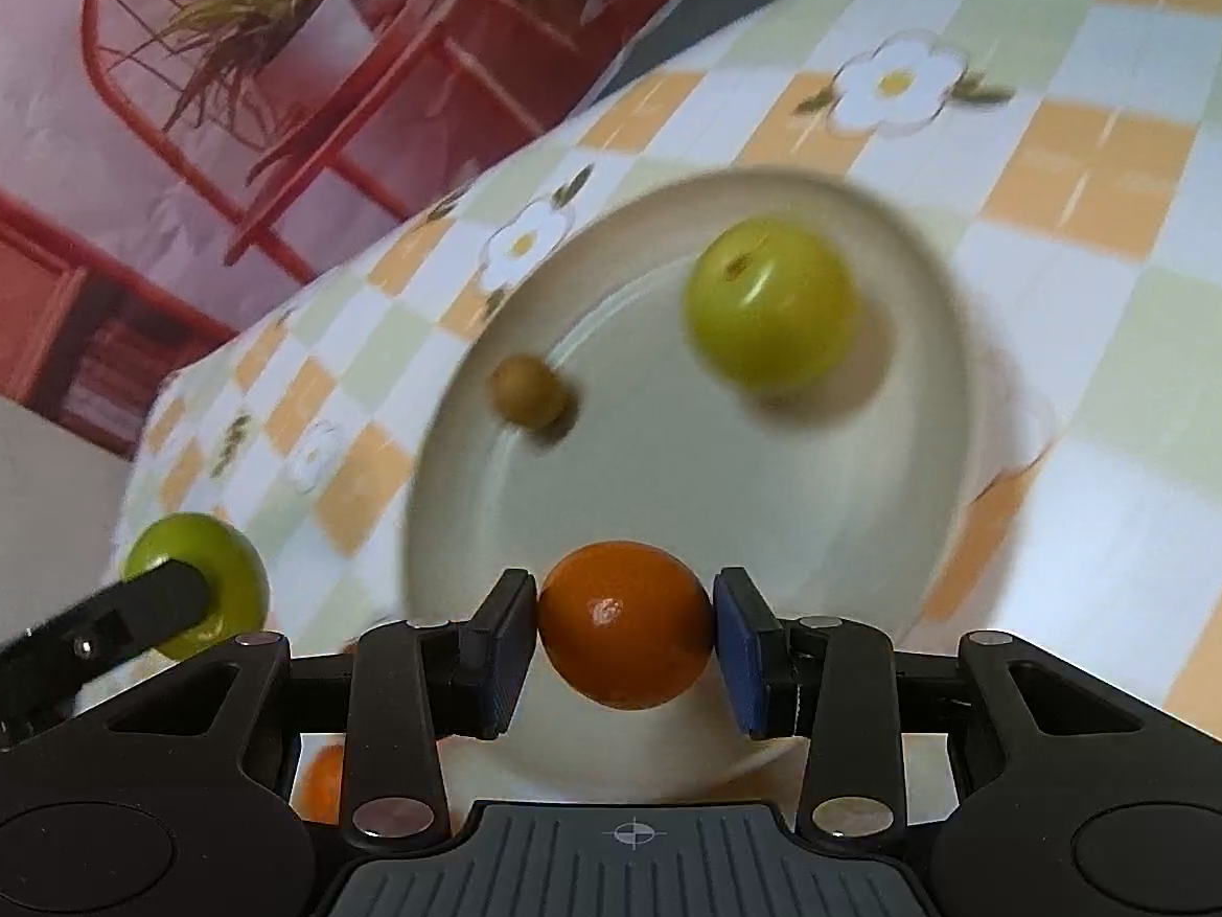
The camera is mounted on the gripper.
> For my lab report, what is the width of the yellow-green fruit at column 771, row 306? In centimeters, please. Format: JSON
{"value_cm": 4.7}
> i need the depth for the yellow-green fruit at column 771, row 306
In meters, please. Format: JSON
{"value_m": 0.193}
